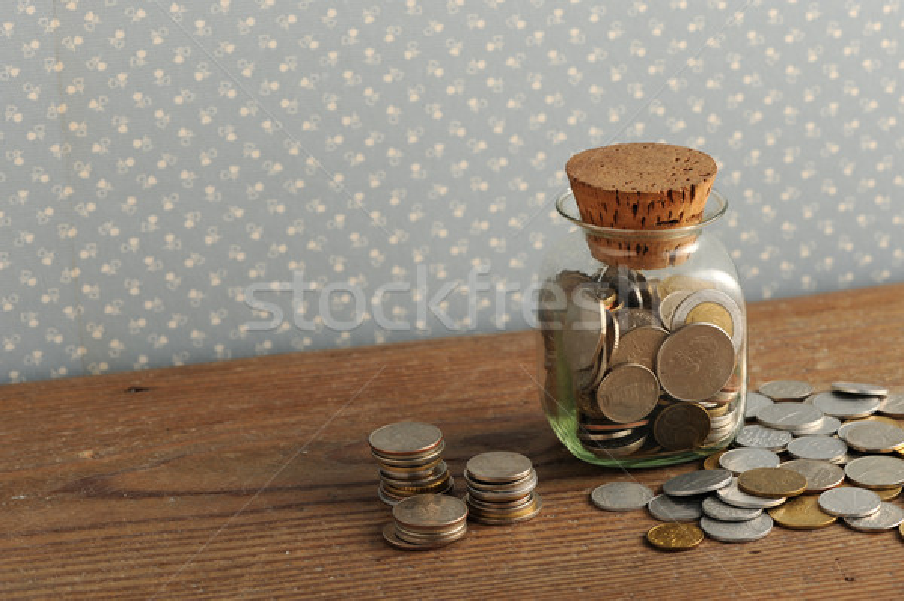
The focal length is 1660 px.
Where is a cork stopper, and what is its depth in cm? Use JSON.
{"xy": [641, 199], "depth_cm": 52.8}
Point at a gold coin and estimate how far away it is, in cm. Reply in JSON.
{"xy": [802, 514], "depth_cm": 53.0}
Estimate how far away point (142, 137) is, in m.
0.65
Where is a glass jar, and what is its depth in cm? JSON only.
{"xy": [641, 342], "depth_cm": 53.8}
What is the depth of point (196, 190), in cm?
65.7
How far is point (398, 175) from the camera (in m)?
0.67
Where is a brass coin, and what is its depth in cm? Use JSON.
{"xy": [695, 362], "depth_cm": 54.1}
